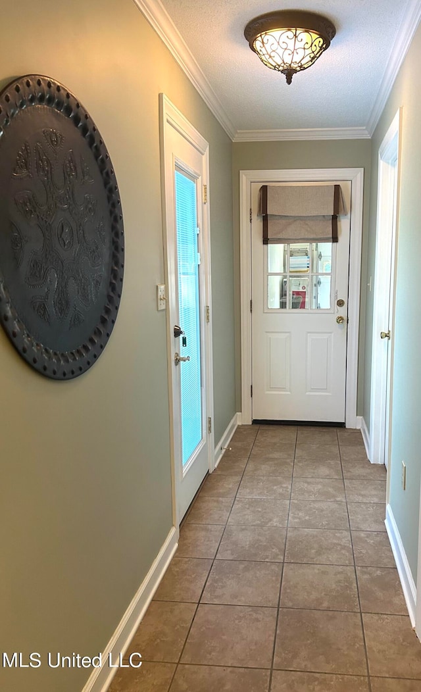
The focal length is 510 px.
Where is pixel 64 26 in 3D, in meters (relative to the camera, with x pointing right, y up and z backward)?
(-0.38, 0.84, -1.33)

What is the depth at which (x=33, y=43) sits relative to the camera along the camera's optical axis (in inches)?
46.5

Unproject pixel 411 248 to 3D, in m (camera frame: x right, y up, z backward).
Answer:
(0.85, 0.41, -2.16)

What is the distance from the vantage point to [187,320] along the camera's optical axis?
9.07 ft

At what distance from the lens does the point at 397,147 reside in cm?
263

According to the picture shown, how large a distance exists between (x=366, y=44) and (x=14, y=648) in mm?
2688

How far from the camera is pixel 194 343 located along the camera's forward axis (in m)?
2.95

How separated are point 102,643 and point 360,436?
285 centimetres

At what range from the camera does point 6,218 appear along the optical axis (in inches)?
42.2

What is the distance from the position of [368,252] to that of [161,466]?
2.54 m

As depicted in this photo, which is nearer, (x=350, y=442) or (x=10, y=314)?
(x=10, y=314)

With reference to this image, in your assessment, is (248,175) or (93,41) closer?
(93,41)

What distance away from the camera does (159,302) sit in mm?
2197

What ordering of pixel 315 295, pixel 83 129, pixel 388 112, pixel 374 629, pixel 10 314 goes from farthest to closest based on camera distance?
pixel 315 295
pixel 388 112
pixel 374 629
pixel 83 129
pixel 10 314

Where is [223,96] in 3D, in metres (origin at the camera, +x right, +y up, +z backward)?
(0.08, 1.52, -3.09)

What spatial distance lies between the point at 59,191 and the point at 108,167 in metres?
0.33

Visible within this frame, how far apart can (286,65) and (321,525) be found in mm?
2246

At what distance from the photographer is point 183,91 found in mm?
2549

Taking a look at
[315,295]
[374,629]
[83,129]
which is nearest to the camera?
[83,129]

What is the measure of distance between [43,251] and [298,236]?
310cm

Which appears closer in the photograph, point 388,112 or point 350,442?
point 388,112

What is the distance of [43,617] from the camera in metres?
1.25

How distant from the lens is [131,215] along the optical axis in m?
1.86
